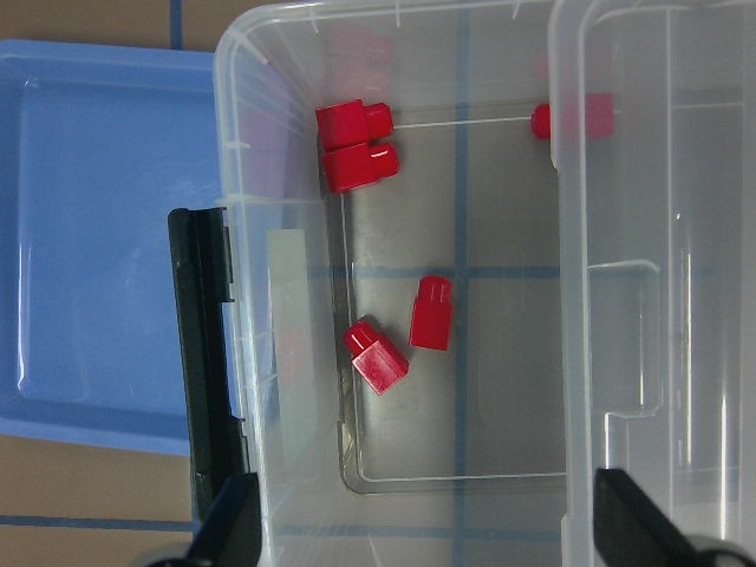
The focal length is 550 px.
How far is it, along the gripper's heading, from the fingertips to the red block @ (379, 360)? Measure in mm. -> 276 mm
Lateral offset, tool tip to the red block @ (379, 360)? Measure in mm. -> 16 mm left
